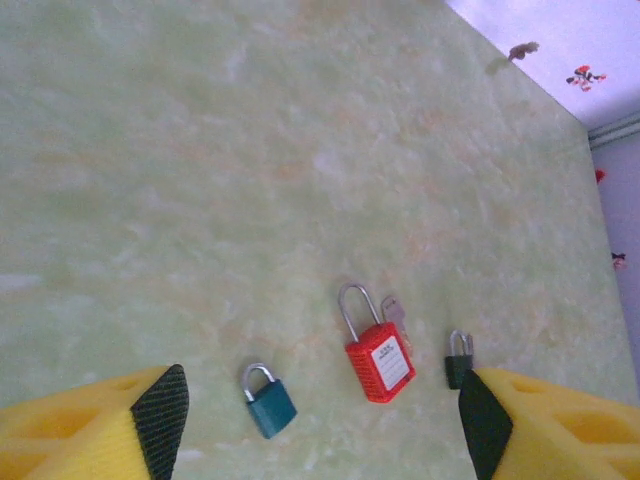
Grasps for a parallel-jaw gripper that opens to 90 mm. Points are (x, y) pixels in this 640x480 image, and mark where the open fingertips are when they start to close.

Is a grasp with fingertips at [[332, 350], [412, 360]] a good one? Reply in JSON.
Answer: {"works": true}

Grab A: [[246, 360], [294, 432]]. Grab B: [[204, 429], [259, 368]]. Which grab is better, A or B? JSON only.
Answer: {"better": "A", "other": "slips"}

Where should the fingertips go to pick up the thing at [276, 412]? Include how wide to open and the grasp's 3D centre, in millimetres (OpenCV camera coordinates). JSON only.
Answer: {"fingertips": [[235, 426], [292, 378]], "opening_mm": 46, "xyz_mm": [-33, 99, 239]}

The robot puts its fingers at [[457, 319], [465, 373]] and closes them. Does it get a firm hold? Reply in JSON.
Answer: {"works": true}

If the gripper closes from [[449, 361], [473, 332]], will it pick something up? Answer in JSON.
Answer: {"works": false, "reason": "finger_hits_object"}

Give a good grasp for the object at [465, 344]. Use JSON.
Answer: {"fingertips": [[432, 351], [476, 364]]}

